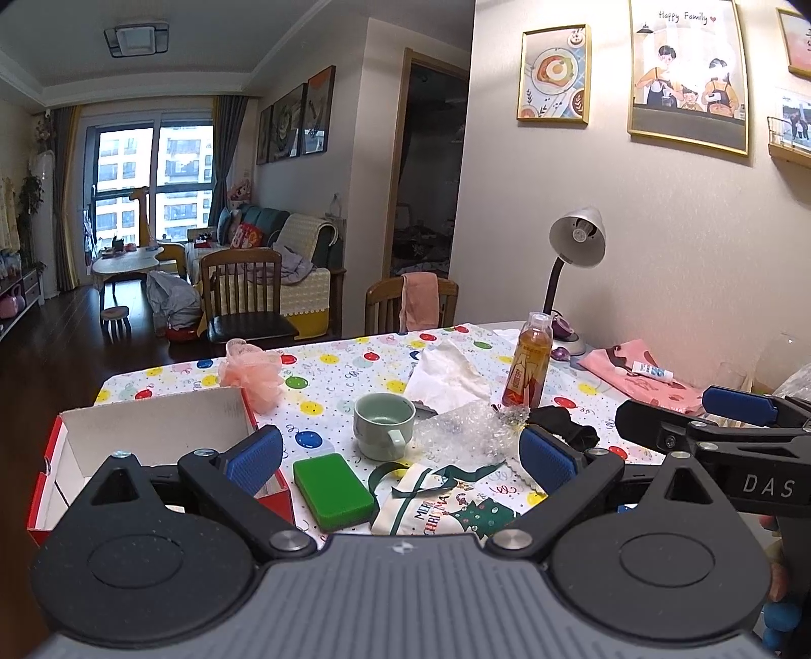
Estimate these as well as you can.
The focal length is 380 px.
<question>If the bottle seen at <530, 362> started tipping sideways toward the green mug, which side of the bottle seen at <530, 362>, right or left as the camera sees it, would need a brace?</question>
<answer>Left</answer>
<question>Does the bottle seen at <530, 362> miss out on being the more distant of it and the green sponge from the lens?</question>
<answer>No</answer>
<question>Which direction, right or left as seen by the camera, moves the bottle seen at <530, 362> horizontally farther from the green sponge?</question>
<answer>Right</answer>
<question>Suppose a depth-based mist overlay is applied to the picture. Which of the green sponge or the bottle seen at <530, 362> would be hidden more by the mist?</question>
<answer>The bottle</answer>
